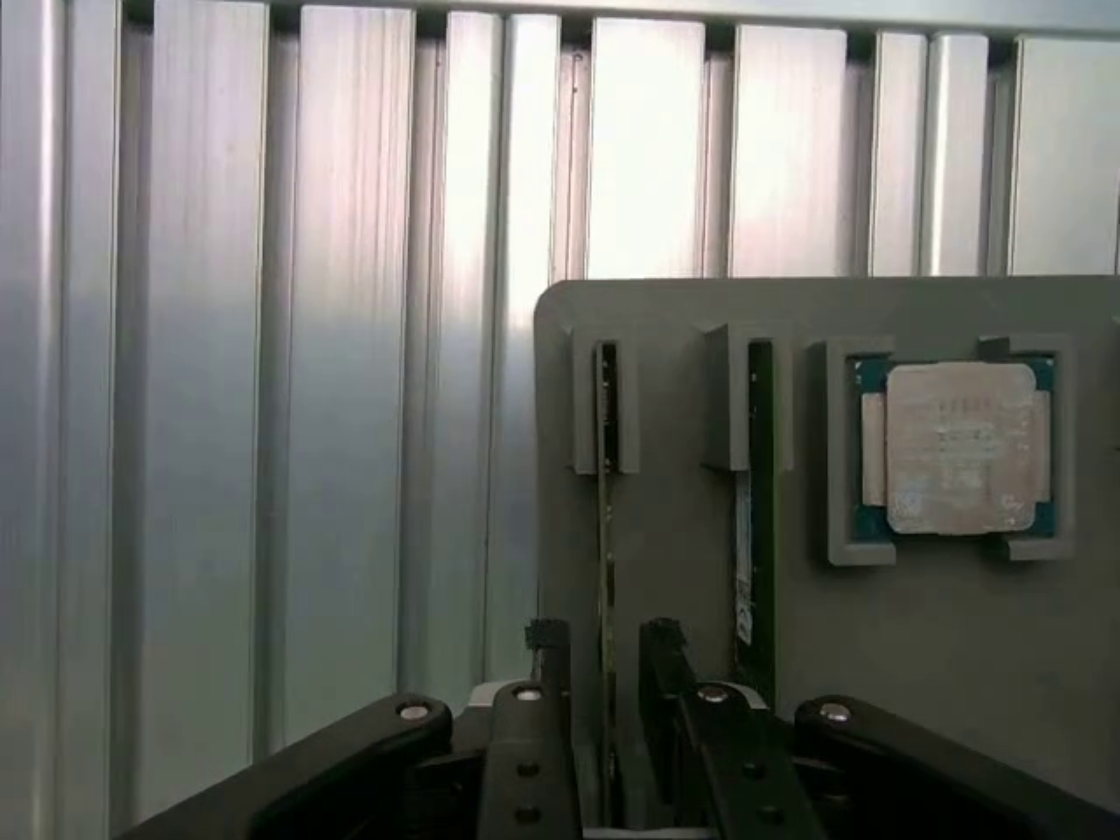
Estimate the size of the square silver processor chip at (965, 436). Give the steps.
Physical size ≈ 4.3 cm
Opposite edges: (965, 363), (965, 534)
Size in the image = 534 - 363 = 171 px
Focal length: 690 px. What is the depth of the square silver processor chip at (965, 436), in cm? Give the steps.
Distance = focal length × physical size / size in the image = 690 × 4.3 / 171 = 17.4 cm
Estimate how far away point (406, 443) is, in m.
0.19
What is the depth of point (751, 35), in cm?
18.9
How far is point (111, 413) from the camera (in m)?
0.19
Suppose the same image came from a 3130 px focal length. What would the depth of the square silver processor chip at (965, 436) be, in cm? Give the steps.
Distance = focal length × physical size / size in the image = 3130 × 4.3 / 171 = 78.7 cm
